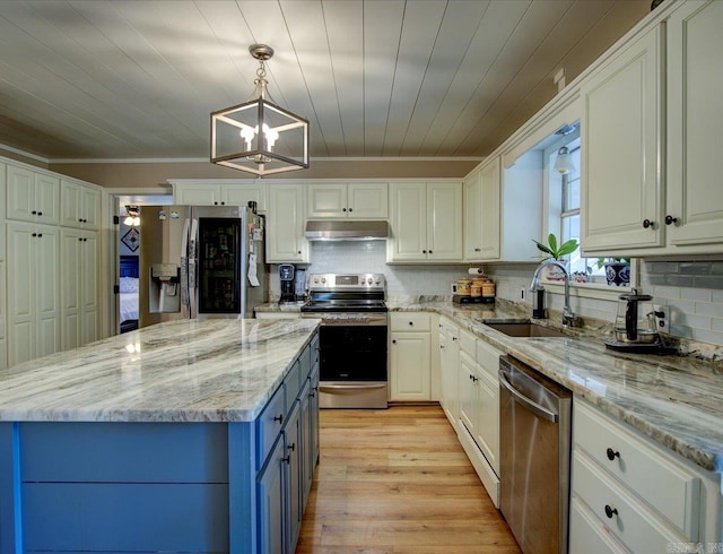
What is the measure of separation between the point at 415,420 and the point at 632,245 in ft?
7.57

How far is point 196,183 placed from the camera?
149 inches

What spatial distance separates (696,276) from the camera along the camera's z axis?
1483 mm

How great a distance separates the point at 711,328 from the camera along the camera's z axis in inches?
55.4

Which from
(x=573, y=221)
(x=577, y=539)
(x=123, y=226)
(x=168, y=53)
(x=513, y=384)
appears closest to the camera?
(x=577, y=539)

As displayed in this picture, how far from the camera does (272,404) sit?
1210mm

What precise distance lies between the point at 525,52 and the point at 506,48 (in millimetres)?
131

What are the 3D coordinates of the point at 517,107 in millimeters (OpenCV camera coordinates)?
(1182, -1276, 2852)

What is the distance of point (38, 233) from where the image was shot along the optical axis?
3.27 meters

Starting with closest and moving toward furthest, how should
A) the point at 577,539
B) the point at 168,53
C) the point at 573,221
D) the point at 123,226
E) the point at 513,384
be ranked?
the point at 577,539, the point at 513,384, the point at 168,53, the point at 573,221, the point at 123,226

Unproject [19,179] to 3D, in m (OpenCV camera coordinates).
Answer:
(-2.80, -0.80, 3.09)

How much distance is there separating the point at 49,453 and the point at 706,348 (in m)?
2.16

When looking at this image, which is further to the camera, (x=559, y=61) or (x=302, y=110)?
(x=302, y=110)

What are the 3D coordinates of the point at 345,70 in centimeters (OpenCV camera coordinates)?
(-10, -125, 229)

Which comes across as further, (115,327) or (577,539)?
(115,327)

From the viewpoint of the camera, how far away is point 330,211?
379cm

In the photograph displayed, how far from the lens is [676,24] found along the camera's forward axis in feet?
3.90

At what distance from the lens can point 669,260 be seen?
5.29 ft

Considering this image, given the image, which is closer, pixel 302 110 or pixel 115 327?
pixel 302 110

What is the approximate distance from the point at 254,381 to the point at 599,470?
1064mm

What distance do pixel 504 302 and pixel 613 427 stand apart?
2499mm

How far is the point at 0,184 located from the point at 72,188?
77cm

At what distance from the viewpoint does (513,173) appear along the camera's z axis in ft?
9.07
